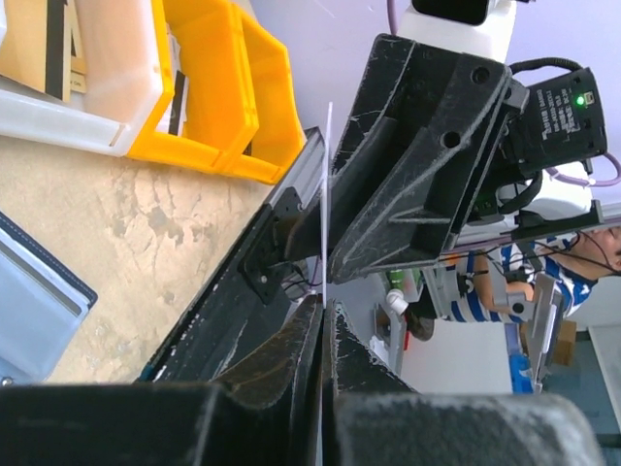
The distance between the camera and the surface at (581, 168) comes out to 469 millimeters.
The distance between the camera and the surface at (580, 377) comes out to 3430 millimeters.
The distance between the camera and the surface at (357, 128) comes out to 192 millimeters.
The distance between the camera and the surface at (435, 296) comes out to 1501 millimeters.
